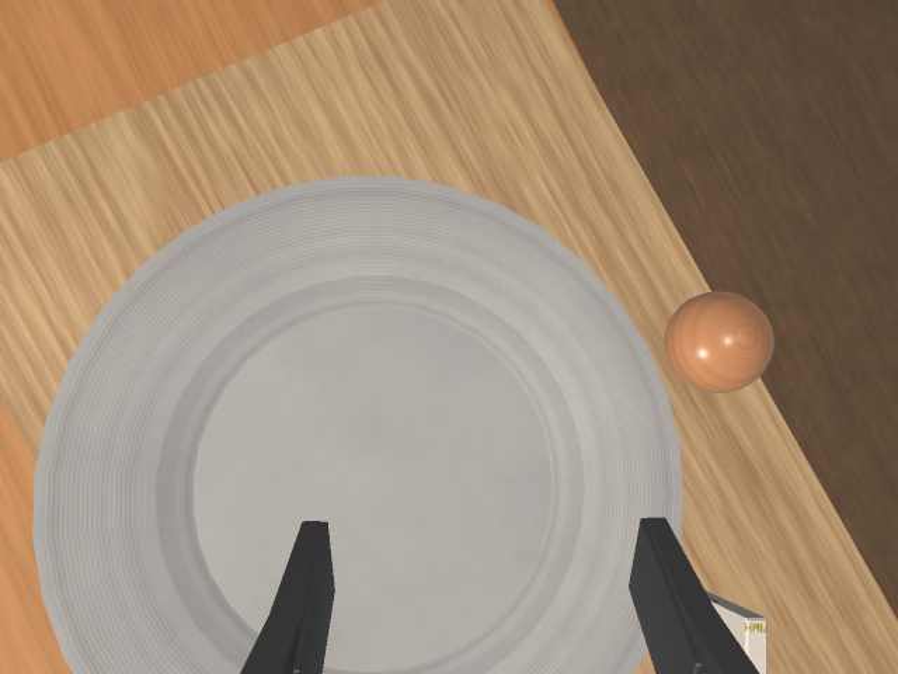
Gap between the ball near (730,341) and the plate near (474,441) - 0.6 cm
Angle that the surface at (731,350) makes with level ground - 22 degrees
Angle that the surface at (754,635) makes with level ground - 3 degrees
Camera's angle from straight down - 11 degrees
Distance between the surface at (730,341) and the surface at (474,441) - 10.9 cm
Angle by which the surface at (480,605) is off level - 0 degrees
